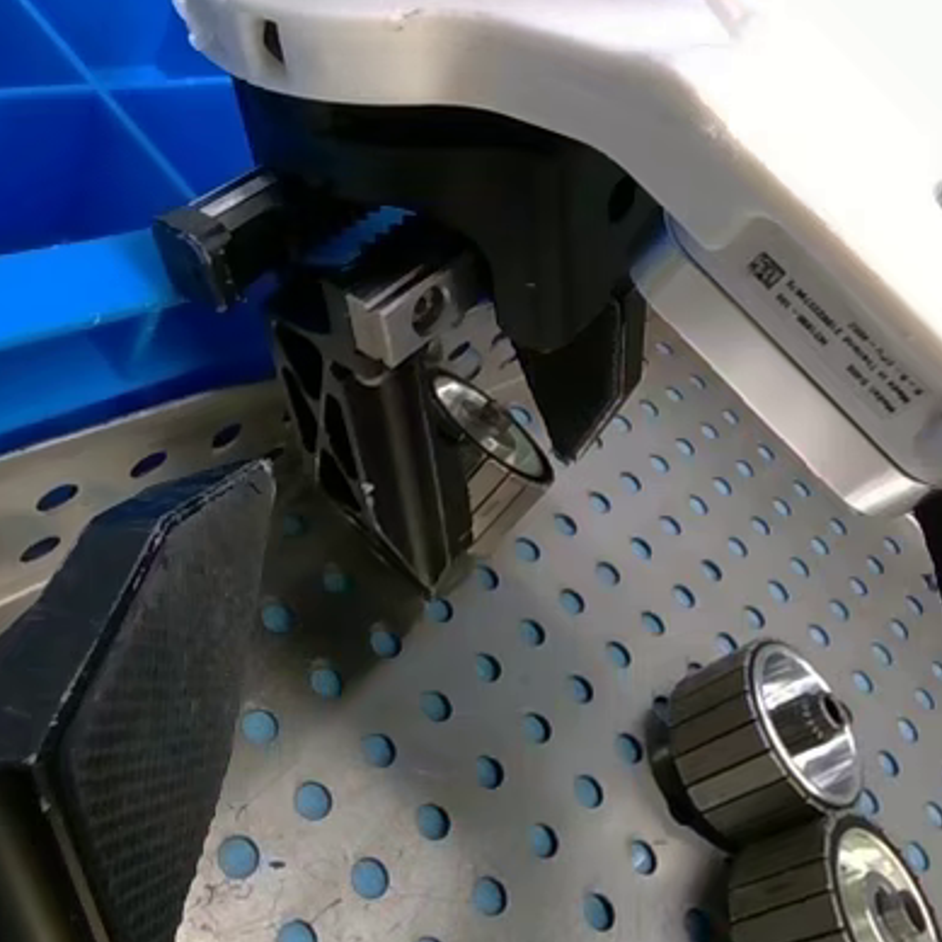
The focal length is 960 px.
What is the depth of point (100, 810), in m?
0.063
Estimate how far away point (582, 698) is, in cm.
19.4
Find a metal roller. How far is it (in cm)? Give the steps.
Pixel: (826, 906)
Opposite edges: (730, 898), (923, 898)
Span in pixels = 923 - 730 = 193 px
True span ≈ 3.3 cm
Distance from the camera = focal length * true span / span in pixels = 960 * 3.3 / 193 = 16.4 cm
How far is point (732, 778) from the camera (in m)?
0.176
